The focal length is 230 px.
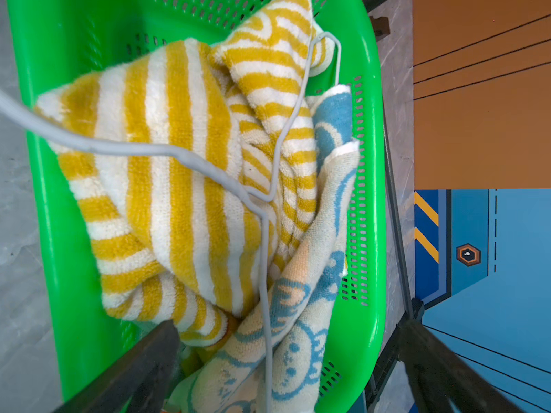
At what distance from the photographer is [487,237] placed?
1.506 feet

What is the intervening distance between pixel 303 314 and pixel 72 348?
131 millimetres

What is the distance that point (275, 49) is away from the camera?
147 mm

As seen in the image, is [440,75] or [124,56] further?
[440,75]

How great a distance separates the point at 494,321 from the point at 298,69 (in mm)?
629

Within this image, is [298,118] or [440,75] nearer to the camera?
[298,118]

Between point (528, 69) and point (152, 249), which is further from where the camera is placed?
point (528, 69)

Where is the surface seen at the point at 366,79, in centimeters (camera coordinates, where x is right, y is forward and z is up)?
(9.8, 24.0, 12.7)

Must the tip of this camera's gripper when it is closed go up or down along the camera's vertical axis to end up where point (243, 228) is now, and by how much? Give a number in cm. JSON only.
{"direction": "up", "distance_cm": 3.9}

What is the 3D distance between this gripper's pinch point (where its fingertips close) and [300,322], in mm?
87

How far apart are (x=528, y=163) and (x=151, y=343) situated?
2.010ft

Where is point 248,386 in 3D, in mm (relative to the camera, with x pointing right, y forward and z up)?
(-20, 175, -124)

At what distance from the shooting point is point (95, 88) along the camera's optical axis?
0.08 m

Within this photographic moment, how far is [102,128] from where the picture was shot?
80 mm

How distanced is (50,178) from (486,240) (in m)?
0.65

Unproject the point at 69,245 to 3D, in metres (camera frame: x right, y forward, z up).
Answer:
(-0.078, 0.093, -0.014)

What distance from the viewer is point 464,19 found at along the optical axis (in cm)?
44.4

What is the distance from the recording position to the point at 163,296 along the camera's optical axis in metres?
0.13

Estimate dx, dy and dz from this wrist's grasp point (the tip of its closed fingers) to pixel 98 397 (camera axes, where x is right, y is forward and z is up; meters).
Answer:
(-0.051, -0.034, 0.004)

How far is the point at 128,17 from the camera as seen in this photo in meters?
0.18

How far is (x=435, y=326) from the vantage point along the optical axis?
22.05 inches

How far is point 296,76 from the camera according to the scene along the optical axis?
0.16 m

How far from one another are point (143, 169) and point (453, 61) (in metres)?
0.64

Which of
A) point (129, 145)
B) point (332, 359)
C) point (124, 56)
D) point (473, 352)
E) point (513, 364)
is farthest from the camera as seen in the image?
point (473, 352)

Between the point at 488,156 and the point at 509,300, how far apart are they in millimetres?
277

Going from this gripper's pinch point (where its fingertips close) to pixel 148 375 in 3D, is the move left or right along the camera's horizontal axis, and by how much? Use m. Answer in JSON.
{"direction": "left", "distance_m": 0.048}

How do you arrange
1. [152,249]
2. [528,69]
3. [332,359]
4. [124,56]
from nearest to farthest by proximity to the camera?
[152,249] → [124,56] → [332,359] → [528,69]
